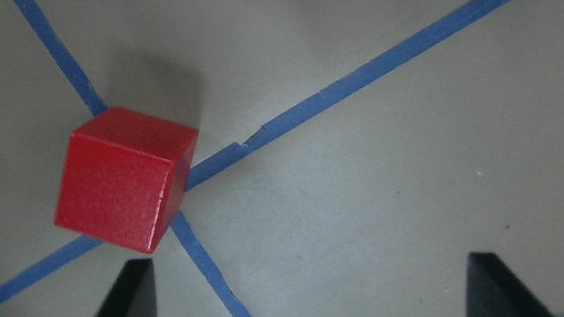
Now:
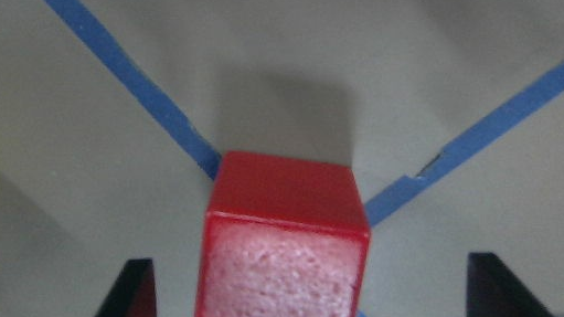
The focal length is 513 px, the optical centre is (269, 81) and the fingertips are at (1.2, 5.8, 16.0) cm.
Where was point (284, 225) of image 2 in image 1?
[118, 149]
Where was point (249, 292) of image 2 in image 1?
[93, 193]
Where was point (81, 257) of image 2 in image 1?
[2, 169]
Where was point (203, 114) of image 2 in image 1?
[100, 78]
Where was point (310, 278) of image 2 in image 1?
[133, 188]
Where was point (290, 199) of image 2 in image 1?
[134, 137]
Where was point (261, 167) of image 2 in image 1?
[128, 118]
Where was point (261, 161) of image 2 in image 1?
[131, 115]
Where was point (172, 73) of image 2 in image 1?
[82, 47]
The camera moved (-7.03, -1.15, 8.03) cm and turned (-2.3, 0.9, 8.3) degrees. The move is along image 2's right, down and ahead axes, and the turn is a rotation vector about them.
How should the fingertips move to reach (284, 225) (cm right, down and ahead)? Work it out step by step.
Match in image 1: (118, 149)
Lens distortion: small
Corrected for the turn = (118, 149) rotated by (2.3, -0.9, -8.3) degrees = (120, 150)
Disparity in x = 120 − 284 = -164 px
Pixels from centre = 120 − 269 = -149 px
Depth = (focal length × move right − pixels from centre × move ahead) ÷ disparity = (513 × (-7.03) − (-149) × 8.03) ÷ (-164) = (-3606.39 − (-1196.47)) ÷ (-164) = -2409.92 ÷ (-164) = 14.7 cm
Right of the camera = (x − centre x) × depth ÷ focal length = (284 − 269) × 14.7 ÷ 513 = 0.4 cm
Down from the camera = (y − centre y) × depth ÷ focal length = (225 − 81) × 14.7 ÷ 513 = 4.1 cm
Offset = (right, down, depth) − fingertips = (0.4, 4.1, 14.7) − (1.2, 5.8, 16.0) = (-0.8, -1.7, -1.3) cm
Would the fingertips close on that exact spot? no
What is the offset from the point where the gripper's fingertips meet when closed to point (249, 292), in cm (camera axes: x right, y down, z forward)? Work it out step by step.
Match in image 1: (93, 193)
Lens distortion: small
Corrected for the turn = (93, 193) rotated by (2.3, -0.9, -8.3) degrees = (102, 197)
Disparity in x = 102 − 249 = -147 px
Pixels from centre = 102 − 269 = -167 px
Depth = (focal length × move right − pixels from centre × move ahead) ÷ disparity = (513 × (-7.03) − (-167) × 8.03) ÷ (-147) = (-3606.39 − (-1341.01)) ÷ (-147) = -2265.38 ÷ (-147) = 15.4 cm
Right of the camera = (x − centre x) × depth ÷ focal length = (249 − 269) × 15.4 ÷ 513 = -0.6 cm
Down from the camera = (y − centre y) × depth ÷ focal length = (292 − 81) × 15.4 ÷ 513 = 6.3 cm
Offset = (right, down, depth) − fingertips = (-0.6, 6.3, 15.4) − (1.2, 5.8, 16.0) = (-1.8, 0.5, -0.6) cm
Would the fingertips close on that exact spot? yes
